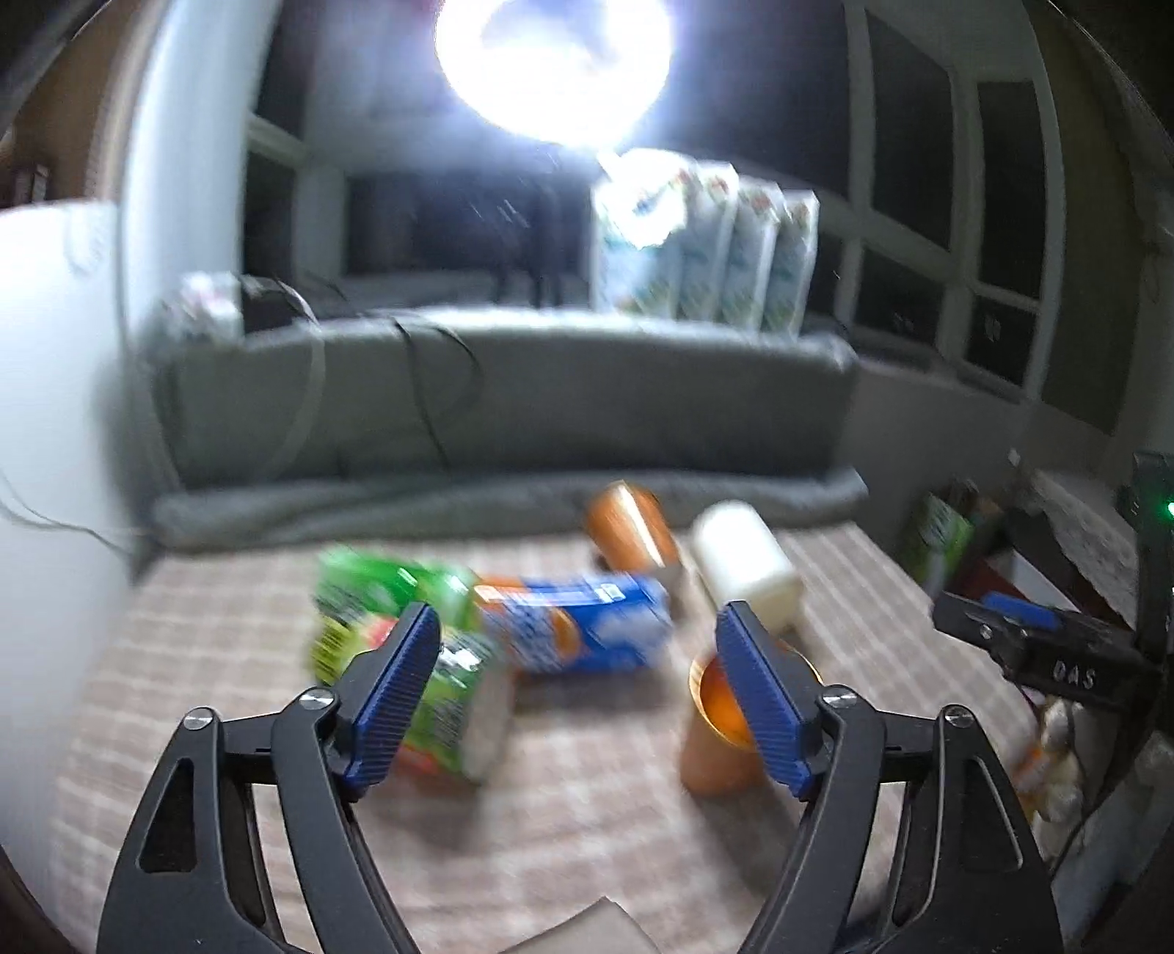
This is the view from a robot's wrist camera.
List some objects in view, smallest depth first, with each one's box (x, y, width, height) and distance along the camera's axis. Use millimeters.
orange paper cup: [679, 655, 87, 142], 186 mm
green snack package: [310, 614, 204, 168], 186 mm
blue snack package: [474, 574, 199, 99], 276 mm
green snack package: [315, 547, 163, 82], 282 mm
white cylindrical container: [692, 501, 111, 137], 335 mm
orange paper cup: [584, 481, 99, 112], 372 mm
green snack package: [897, 494, 77, 103], 600 mm

